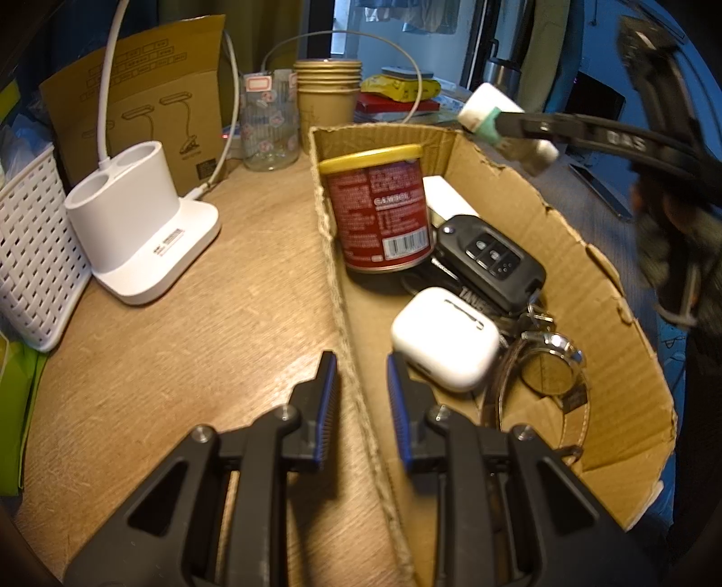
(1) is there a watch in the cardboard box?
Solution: yes, there is
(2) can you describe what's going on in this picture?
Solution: a gripper with two black jaws is over a wooden table beside a cardboard box of small items, while another black gripper holds a small white object on the right.
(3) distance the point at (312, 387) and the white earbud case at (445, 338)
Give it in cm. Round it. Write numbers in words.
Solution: Six centimetres.
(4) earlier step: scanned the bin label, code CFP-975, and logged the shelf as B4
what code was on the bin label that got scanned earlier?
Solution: the bin label code was CFP-975.
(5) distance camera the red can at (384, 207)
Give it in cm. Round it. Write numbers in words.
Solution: Thirteen centimetres.
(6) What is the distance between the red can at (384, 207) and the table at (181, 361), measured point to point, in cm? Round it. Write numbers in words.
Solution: Thirteen centimetres.
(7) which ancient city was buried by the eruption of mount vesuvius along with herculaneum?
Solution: pompeii
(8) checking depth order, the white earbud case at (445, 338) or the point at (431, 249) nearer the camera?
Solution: The white earbud case at (445, 338).
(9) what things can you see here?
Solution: a cardboard box, red can, car key, white earbud case, watch, paper cups, a glass, a white basket and black grippers
